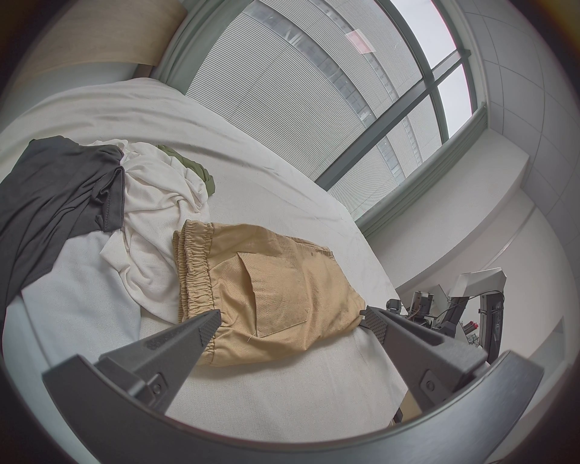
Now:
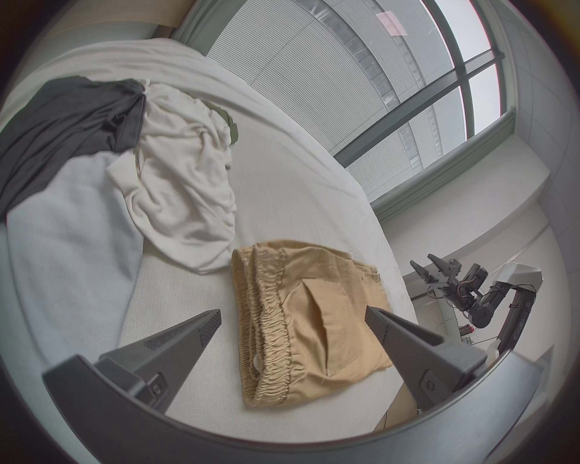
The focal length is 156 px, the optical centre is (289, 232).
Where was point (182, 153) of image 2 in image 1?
[161, 226]
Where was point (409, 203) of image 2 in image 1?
[393, 216]
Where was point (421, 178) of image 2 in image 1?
[402, 190]
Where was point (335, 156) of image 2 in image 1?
[317, 180]
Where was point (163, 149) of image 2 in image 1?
[145, 225]
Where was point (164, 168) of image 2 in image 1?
[148, 243]
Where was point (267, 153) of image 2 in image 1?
[244, 198]
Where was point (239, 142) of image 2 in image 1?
[216, 193]
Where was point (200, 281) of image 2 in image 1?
hidden
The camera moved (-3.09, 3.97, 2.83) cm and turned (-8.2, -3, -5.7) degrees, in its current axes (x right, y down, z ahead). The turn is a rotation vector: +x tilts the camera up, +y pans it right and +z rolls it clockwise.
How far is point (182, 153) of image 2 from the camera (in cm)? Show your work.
Same point in image 1: (161, 226)
Lens distortion: too large to triangulate
Depth ≈ 13.5 cm
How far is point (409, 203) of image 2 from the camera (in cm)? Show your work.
Same point in image 1: (393, 216)
Lens distortion: too large to triangulate
Depth ≈ 164.9 cm
